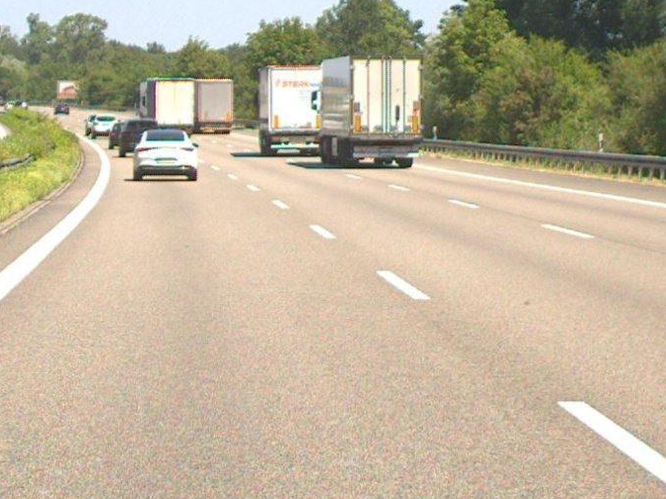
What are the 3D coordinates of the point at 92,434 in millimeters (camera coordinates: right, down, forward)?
(-1213, 928, 17143)

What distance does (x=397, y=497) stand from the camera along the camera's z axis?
14255 millimetres

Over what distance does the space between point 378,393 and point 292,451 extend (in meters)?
3.46

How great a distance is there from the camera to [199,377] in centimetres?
2122

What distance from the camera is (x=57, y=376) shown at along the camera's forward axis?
69.4 ft

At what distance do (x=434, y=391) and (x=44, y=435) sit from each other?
11.9 ft

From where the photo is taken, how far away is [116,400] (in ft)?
63.2

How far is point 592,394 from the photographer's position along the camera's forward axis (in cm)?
1976

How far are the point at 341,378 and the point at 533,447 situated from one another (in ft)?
15.0

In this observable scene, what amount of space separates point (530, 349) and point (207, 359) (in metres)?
2.60

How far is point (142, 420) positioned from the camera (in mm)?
17928

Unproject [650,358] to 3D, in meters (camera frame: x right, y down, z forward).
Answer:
(2.15, 0.73, 23.11)

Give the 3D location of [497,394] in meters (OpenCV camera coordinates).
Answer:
(0.95, 0.83, 19.66)

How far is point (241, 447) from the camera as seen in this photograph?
1650cm

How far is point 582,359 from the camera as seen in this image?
2275cm

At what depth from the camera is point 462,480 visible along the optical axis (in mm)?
15023

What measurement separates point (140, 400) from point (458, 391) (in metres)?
2.02
